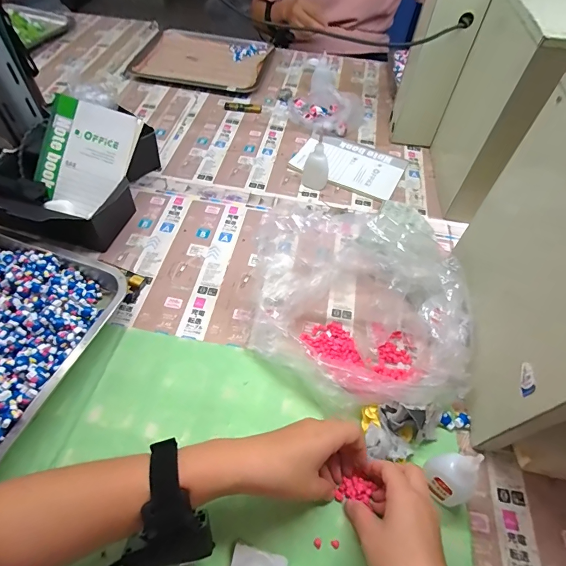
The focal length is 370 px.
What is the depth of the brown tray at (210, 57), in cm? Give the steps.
Endpoints: (138, 55), (263, 73)
True size ≈ 31.0 cm
Size in pixels = √((263 - 138)² + (73 - 55)²) = 126 px
Distance = focal length × true size / size in pixels = 370 × 31.0 / 126 = 91.0 cm
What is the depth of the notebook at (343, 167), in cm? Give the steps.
Endpoints: (300, 149), (398, 184)
True size ≈ 19.9 cm
Size in pixels = √((398 - 300)² + (184 - 149)²) = 104 px
Distance = focal length × true size / size in pixels = 370 × 19.9 / 104 = 70.8 cm
